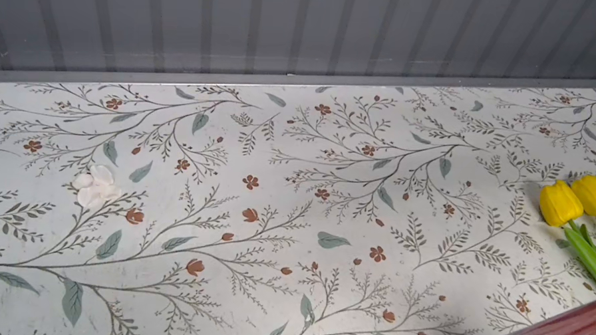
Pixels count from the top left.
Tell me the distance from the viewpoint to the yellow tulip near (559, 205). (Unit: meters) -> 0.466 m
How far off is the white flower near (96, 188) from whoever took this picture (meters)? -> 0.419 m
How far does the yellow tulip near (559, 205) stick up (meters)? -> 0.033 m
